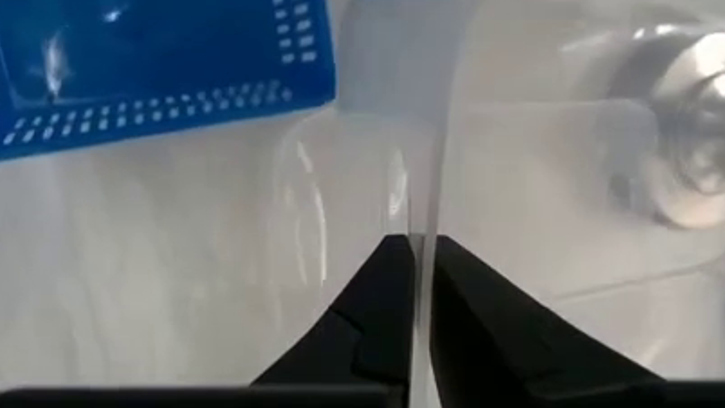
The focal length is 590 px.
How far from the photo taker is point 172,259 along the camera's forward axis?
1.014 feet

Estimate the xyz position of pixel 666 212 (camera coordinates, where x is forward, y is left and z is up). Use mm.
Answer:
(351, -184, -5)

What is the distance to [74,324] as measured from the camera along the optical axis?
0.985 feet

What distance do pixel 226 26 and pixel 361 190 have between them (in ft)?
0.367

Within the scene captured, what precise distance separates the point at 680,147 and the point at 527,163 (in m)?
0.103

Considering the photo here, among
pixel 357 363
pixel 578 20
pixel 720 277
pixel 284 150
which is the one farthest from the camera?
pixel 720 277

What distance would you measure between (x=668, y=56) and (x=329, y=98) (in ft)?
0.600

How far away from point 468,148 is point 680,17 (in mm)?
128

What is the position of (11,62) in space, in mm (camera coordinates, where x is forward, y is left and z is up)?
(266, 159, 64)

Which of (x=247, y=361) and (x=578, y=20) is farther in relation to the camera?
(x=247, y=361)

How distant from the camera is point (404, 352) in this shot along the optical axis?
0.218 ft

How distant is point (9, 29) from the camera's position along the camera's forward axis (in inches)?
10.34

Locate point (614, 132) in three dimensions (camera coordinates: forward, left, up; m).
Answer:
(0.316, -0.138, 0.039)

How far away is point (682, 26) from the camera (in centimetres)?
28.9

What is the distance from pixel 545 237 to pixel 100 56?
249 mm

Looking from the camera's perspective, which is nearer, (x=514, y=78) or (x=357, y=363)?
(x=357, y=363)

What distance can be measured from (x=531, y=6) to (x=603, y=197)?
126 mm

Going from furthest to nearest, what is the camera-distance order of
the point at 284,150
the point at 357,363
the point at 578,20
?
the point at 284,150
the point at 578,20
the point at 357,363

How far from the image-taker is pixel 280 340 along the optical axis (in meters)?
0.339

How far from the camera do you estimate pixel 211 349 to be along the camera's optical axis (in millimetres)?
327

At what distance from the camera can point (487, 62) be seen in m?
0.273

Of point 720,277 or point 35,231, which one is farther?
point 720,277

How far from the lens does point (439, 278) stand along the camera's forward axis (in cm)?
9.1
